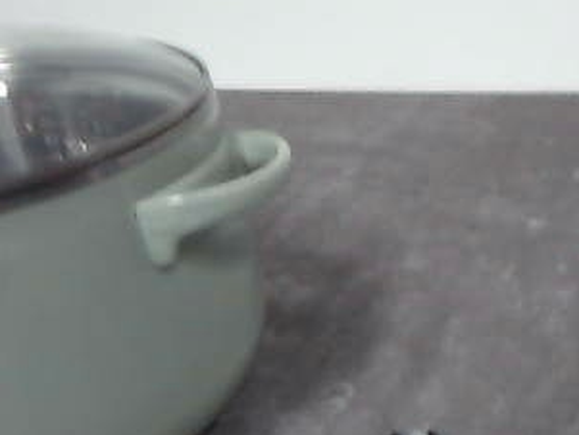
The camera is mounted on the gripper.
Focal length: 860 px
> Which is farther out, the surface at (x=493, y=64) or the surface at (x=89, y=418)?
surface at (x=493, y=64)
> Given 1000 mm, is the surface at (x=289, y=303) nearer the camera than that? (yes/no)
yes
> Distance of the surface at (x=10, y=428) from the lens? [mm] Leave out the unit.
289
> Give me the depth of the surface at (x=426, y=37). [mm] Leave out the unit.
790
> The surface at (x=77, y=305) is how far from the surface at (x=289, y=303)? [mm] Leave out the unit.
196
